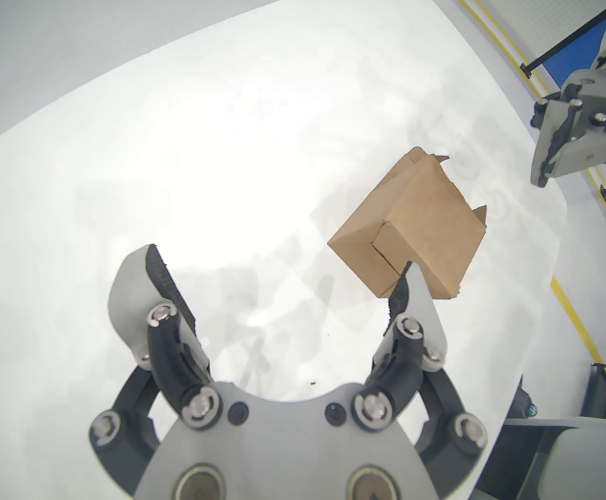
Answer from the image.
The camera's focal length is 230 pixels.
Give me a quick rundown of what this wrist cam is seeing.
The gripper's two open fingers are over a white table with a brown cardboard box on it, right of center. Part of another robot gripper shows at the upper right. Beyond the table there's a grey floor with yellow lines.
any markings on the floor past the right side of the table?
Yes, there are yellow stripes on the floor.
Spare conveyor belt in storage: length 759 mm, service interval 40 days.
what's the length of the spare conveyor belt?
The spare conveyor belt is 759 mm long.
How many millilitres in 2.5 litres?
2500 mL
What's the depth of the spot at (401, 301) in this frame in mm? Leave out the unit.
101
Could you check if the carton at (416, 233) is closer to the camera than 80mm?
No
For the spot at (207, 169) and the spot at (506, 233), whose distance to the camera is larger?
spot at (506, 233)
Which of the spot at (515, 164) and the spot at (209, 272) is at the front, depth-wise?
spot at (209, 272)
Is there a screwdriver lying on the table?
No, no screwdriver there.
